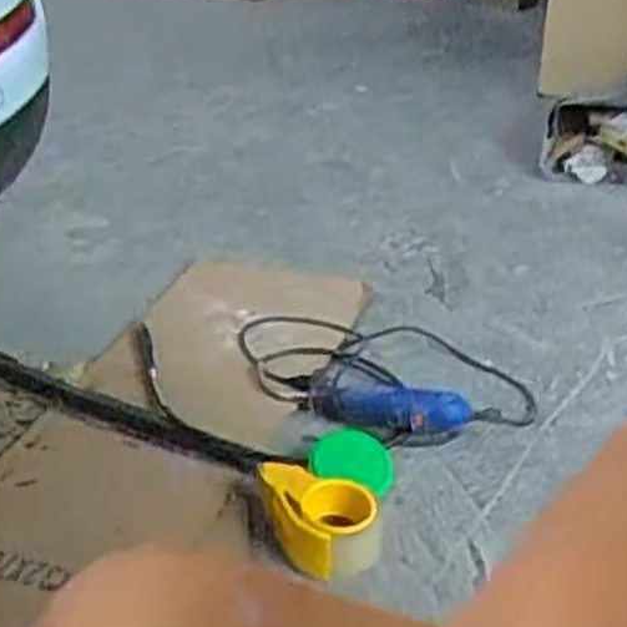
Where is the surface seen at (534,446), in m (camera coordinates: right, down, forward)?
(0.262, 0.158, 1.180)

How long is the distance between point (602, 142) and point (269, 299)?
29.50 inches

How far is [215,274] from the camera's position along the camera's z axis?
156.9cm

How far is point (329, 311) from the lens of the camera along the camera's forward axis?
147.0 centimetres

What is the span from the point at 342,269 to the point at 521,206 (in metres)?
0.383

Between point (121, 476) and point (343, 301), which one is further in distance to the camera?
point (343, 301)

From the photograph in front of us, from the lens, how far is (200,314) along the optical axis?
4.806 ft

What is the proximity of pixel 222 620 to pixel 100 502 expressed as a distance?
2.417 ft

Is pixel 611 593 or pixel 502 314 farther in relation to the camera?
pixel 502 314

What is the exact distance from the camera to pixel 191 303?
4.871ft

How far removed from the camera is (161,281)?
68.03 inches

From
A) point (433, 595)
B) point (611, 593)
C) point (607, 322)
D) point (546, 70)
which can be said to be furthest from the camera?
point (546, 70)

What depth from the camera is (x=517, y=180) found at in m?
1.821

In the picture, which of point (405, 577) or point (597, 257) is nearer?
point (405, 577)

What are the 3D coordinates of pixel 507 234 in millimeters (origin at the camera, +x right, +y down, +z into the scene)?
(325, -132, 1643)

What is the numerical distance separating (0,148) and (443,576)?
61.7 cm

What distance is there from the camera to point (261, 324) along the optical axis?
1.444 metres

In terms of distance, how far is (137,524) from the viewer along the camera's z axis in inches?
43.73

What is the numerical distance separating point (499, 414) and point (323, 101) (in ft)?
3.739

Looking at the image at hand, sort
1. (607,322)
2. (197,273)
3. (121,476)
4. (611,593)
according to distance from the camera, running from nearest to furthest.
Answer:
(611,593), (121,476), (607,322), (197,273)

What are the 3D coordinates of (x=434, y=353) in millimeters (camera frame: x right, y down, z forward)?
(166, 54, 1354)

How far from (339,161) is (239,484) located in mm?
938

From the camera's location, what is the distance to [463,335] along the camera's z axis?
54.80 inches
